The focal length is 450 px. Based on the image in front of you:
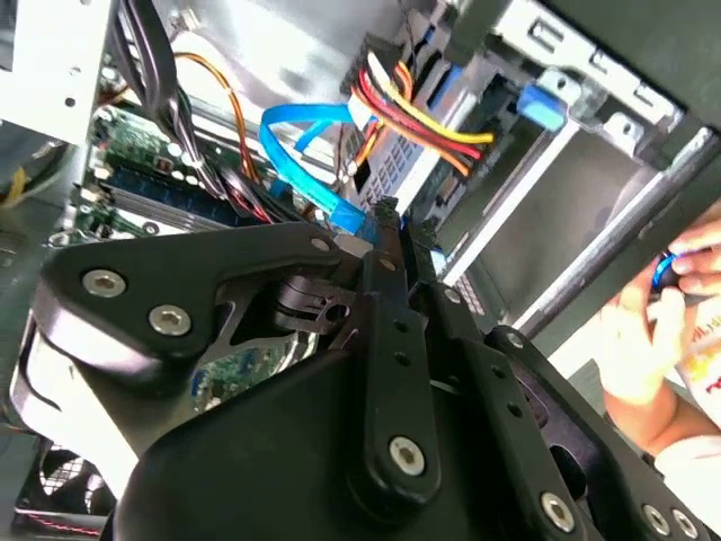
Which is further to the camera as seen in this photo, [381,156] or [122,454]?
[381,156]

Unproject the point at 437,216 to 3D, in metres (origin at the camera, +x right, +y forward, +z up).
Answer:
(0.033, 0.189, 0.022)

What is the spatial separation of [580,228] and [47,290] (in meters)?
0.223

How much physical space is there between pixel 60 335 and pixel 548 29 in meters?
0.146

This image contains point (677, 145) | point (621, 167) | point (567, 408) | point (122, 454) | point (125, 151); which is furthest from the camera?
point (125, 151)

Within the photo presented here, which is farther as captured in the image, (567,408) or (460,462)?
(567,408)

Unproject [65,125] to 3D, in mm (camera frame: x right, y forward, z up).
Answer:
(-92, 139, 45)

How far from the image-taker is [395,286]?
11.3cm

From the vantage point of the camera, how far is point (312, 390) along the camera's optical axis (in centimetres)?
7.6

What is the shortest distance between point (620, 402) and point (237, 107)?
545 mm

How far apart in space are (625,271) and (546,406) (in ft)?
0.384

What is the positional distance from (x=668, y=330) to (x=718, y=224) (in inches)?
3.80

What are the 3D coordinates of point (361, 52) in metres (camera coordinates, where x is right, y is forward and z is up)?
(0.001, 0.165, 0.080)

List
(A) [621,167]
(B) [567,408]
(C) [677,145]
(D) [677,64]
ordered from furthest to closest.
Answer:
(A) [621,167], (C) [677,145], (D) [677,64], (B) [567,408]

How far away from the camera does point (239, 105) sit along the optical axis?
27.4 cm

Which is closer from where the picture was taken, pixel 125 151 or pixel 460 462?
pixel 460 462

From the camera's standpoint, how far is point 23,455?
0.311 metres

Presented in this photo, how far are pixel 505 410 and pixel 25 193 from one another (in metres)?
0.330

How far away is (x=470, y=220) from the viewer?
192 mm

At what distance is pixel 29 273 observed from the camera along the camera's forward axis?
28.4cm

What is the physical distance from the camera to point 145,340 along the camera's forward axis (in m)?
0.065

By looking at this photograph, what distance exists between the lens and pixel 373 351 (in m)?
0.080

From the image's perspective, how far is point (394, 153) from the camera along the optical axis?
8.48 inches
